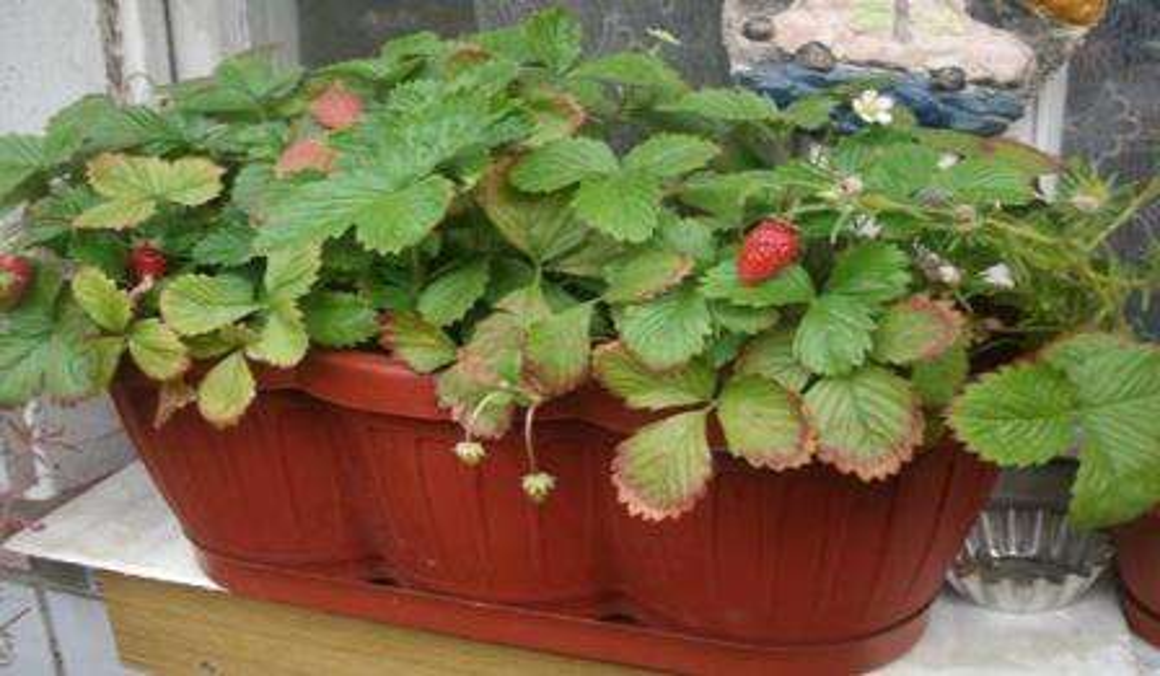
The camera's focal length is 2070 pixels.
Let me know the depth of the point at (713, 14). Answer in millimetres.
about 1293 millimeters
What's farther from the viewpoint: the point at (928, 332) or the green leaf at (146, 187)?
the green leaf at (146, 187)
Tell me the distance between the camera and the yellowing leaf at (226, 392). Answer in millimetres.
about 1055 millimeters
Is distance camera to the ribbed planter box at (568, 555) smaller than 500 millimeters?
no
How far from the camera would you say the strawberry leaf at (762, 291) is, in millimetres?
about 957 millimeters
Find the depth of the point at (247, 524). Answer in millimetres.
about 1161 millimeters
Depth comparison between the metal container and the point at (627, 190): which is farther?
the metal container
Please determine how far apart the yellowing leaf at (226, 392) and the metal container at (1029, 560) are. Answer in millimetres.
about 466 millimeters
